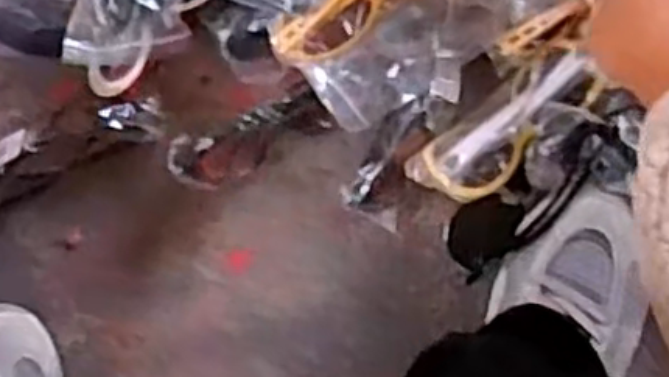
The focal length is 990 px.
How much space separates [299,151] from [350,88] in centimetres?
6.7

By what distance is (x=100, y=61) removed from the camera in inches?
26.41

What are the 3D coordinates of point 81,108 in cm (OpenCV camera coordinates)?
(-17.6, -5.6, 68.4)

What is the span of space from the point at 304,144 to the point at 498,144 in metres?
0.138

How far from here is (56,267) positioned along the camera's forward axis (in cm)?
69.8

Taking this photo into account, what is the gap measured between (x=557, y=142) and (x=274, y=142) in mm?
194

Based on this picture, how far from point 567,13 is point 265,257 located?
26.3 cm

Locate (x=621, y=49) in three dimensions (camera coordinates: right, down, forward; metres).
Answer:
(0.151, -0.073, 0.519)

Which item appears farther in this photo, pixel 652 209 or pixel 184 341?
pixel 184 341

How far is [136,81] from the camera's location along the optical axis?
70.5cm

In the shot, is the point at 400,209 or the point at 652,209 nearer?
the point at 652,209

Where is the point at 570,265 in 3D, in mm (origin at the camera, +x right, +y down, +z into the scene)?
(152, 49, 638)

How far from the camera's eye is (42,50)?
68.9 centimetres

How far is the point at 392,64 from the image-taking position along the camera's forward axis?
65.1 cm

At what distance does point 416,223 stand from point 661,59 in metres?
0.229

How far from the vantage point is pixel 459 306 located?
68.0cm

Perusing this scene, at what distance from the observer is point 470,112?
684mm

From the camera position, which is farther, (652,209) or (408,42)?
(408,42)

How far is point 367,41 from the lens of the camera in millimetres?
649

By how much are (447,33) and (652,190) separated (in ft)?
0.964

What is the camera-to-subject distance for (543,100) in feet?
2.121
